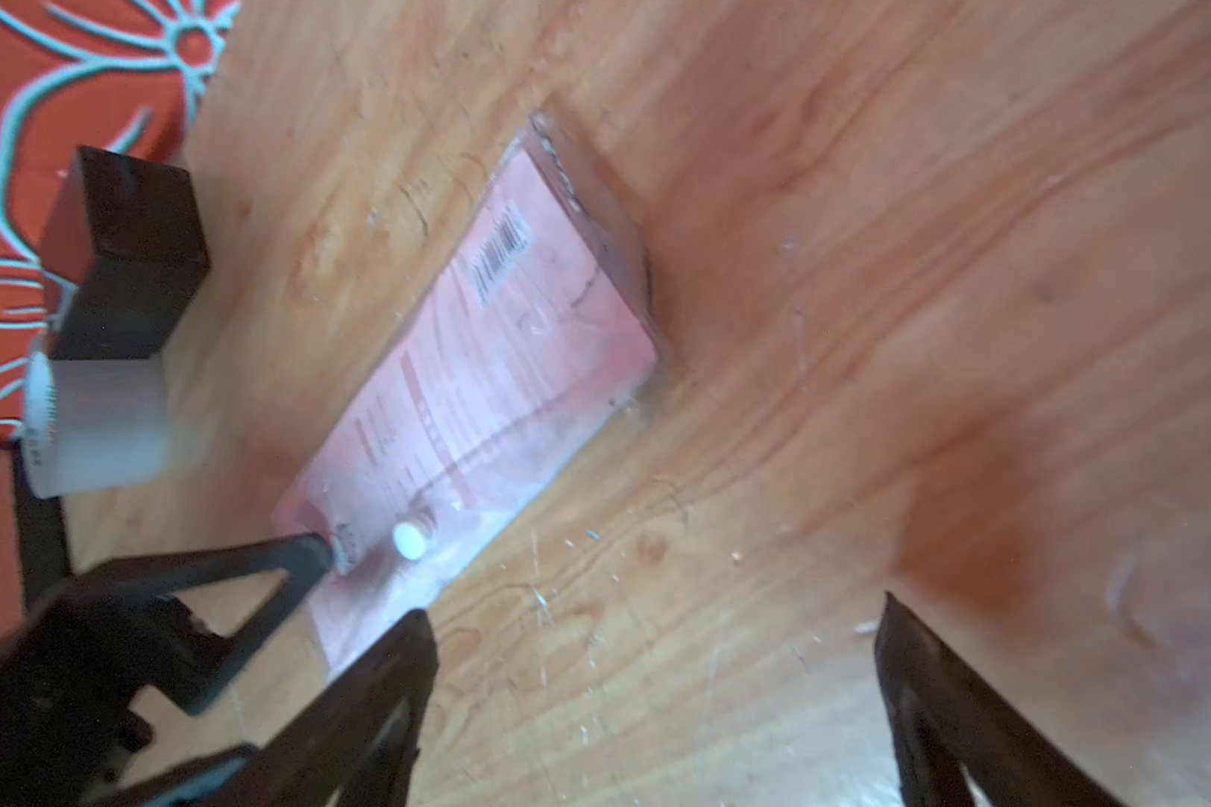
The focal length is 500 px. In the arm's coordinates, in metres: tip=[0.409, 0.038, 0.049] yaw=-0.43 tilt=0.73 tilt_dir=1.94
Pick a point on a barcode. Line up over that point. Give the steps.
Barcode: pixel (507, 242)
Going straight down, the gripper lands at: (737, 570)
Offset right in the image ≈ -0.072 m
Offset up in the image ≈ 0.082 m
Image right, in the arm's axes = (cos(yaw), sin(yaw)) = (cos(-0.43), sin(-0.43)) = (0.909, -0.417)
Image up, in the arm's axes = (-sin(yaw), cos(yaw)) = (0.417, 0.909)
Move = offset right × image right + offset up × image up = -0.072 × (0.909, -0.417) + 0.082 × (0.417, 0.909) = (-0.031, 0.105) m
New position = tip + move = (0.409, 0.038) + (-0.031, 0.105) = (0.378, 0.143) m
Distance to move = √((-0.031)² + 0.105²) = 0.109 m
Lined up before moving (within 0.02 m)? 0.109 ≥ 0.02, so no
